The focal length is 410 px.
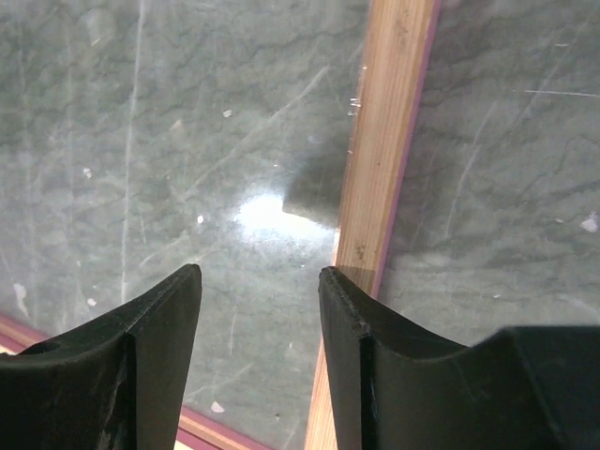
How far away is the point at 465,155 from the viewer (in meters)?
0.140

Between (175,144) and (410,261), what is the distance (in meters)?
0.114

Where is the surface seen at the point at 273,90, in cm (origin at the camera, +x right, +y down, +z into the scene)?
(-1.1, -5.2, 15.6)

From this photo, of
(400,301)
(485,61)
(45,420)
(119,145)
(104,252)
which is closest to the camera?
(45,420)

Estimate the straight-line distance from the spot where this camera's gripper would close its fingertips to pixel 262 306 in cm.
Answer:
5.8

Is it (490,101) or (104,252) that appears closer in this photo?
(490,101)

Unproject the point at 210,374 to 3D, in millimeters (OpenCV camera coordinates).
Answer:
(-54, 89, 240)

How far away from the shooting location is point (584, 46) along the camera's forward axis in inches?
4.60

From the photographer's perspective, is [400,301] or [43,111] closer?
[400,301]

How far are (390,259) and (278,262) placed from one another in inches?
2.01

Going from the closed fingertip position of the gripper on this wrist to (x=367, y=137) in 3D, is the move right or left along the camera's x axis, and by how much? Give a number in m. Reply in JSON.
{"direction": "right", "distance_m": 0.036}

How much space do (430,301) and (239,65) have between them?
0.120m

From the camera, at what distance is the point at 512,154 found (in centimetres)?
13.4

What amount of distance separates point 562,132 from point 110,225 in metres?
0.212

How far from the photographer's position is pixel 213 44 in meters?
0.158

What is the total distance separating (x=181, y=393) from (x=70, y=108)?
159 millimetres

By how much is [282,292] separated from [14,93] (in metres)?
0.182

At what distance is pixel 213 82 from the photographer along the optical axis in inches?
6.46

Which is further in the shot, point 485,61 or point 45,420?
point 485,61

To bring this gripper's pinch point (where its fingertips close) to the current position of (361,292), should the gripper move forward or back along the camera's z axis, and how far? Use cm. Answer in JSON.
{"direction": "back", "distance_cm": 3.6}

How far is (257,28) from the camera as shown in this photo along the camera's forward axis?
14.9cm

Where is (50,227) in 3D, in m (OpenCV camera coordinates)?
(-0.158, 0.001, 0.246)

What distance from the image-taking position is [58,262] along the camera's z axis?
25.8 centimetres

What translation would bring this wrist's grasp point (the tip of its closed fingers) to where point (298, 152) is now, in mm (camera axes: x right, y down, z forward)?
(14, -47, 14)

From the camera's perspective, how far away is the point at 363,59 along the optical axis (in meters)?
0.139

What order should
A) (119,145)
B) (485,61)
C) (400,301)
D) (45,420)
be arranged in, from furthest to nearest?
(119,145) > (400,301) > (485,61) > (45,420)

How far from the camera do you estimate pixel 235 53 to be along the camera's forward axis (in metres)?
0.156
